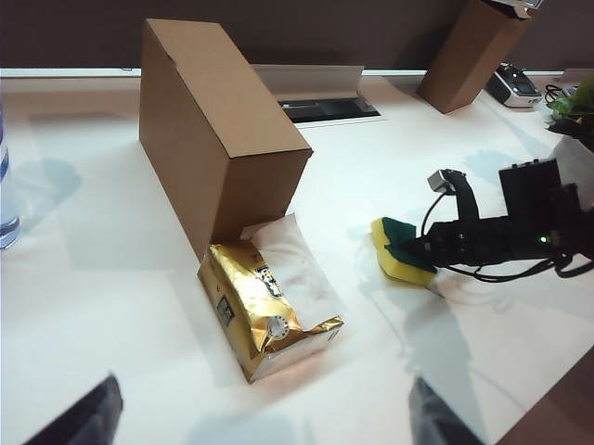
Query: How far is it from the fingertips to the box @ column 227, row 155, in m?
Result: roughly 0.298 m
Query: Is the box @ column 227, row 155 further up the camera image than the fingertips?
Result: yes
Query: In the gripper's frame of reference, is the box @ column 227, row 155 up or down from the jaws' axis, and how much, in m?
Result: 0.047 m down
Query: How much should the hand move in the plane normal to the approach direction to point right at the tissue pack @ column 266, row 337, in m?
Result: 0.029 m to the left / 0.205 m down
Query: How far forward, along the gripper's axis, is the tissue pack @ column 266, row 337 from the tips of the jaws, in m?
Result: roughly 0.228 m
